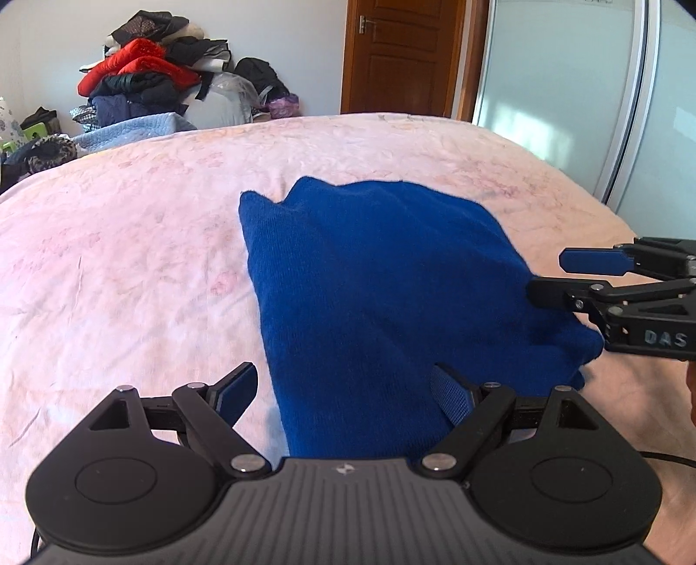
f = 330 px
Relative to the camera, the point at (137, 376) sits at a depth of 17.4 cm.
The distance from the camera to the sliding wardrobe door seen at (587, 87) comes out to 60.7 cm.
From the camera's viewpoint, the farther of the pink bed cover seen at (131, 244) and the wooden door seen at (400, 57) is the wooden door.
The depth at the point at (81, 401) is 15.2 cm.
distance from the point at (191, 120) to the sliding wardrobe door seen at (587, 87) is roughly 180.5 cm
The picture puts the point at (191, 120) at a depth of 146.6 cm.
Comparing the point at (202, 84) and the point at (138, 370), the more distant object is the point at (202, 84).
